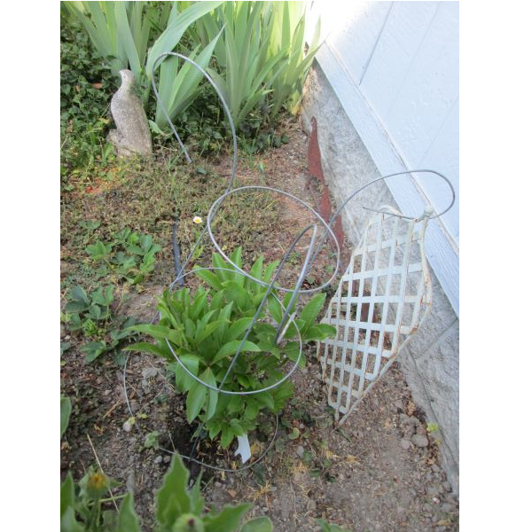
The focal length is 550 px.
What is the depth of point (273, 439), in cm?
135.5
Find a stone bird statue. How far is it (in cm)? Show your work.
Position in the image: (129, 121)
Endpoints: (123, 70), (133, 154)
Size in pixels = sqrt((133 - 123)^2 + (154 - 70)^2) = 85 px
Actual size: about 28.0 cm
Depth = focal length * actual size / size in pixels = 550 * 28.0 / 85 = 181.2 cm
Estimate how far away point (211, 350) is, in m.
1.194
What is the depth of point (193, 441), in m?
1.324
